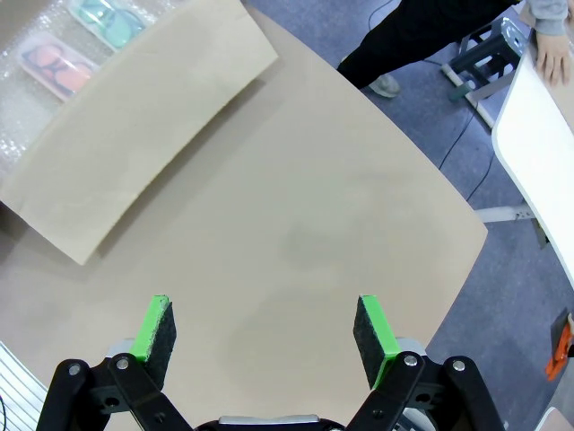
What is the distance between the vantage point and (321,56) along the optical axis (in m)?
1.400

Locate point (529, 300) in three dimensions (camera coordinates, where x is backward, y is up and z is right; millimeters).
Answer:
(-1661, -513, 1588)

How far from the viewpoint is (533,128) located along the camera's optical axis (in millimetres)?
562

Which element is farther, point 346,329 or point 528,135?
point 528,135

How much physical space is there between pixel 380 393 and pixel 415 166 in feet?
1.405

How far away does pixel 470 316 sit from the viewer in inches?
59.53

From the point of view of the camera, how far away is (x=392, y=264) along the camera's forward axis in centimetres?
43.3

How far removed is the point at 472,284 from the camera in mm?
1526

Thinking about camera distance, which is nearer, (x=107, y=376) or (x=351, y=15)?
(x=107, y=376)

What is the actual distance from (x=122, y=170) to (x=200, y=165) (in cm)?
11.1

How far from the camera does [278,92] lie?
408 millimetres

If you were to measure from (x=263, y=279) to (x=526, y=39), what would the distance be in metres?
1.990

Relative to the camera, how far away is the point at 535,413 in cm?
168.4

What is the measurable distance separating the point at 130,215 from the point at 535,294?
7.649 ft

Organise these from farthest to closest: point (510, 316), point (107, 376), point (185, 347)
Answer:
point (510, 316), point (185, 347), point (107, 376)

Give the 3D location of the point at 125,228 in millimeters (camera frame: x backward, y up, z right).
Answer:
(-351, -8, -192)

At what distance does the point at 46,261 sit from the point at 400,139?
51.4 centimetres

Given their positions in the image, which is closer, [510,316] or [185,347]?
[185,347]

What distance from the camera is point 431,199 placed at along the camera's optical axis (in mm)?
458

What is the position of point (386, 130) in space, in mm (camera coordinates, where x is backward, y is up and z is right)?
(-446, 133, 144)

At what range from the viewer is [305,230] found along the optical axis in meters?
0.405

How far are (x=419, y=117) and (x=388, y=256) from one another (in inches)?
53.66

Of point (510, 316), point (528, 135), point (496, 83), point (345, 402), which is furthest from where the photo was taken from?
point (510, 316)
